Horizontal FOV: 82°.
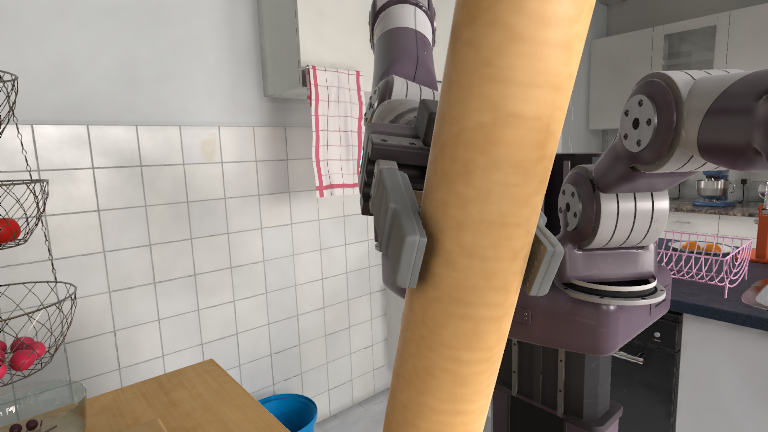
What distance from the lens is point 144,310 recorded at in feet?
5.635

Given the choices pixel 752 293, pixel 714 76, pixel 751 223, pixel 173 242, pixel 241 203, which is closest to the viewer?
pixel 714 76

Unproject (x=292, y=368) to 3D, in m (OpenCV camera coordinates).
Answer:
(-0.454, 0.757, 2.179)

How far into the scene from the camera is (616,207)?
1.662ft

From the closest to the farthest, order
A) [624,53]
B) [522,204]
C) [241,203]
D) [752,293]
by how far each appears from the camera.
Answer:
[522,204]
[752,293]
[241,203]
[624,53]

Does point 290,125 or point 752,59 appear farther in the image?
point 752,59

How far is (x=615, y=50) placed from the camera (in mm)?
3706

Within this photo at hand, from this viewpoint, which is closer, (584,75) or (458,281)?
(458,281)

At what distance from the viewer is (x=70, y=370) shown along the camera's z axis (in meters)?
1.576

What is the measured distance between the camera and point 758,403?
127.2cm

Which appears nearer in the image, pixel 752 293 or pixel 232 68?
pixel 752 293

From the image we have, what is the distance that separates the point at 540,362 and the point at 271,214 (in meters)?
1.470

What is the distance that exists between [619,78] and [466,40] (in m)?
4.185

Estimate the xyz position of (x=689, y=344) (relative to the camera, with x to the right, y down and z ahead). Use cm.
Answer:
(96.5, 40.6, 138.8)

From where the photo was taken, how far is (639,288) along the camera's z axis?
521 millimetres

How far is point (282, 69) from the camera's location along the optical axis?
180.5 centimetres

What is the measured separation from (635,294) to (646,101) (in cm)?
24.1

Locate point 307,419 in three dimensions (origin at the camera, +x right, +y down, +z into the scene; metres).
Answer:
(-0.353, 0.938, 2.024)

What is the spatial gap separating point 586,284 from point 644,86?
24.3cm

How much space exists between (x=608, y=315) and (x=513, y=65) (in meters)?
0.462

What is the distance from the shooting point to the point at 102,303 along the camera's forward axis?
162.3cm

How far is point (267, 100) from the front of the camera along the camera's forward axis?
197.6cm

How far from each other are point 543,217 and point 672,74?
269mm
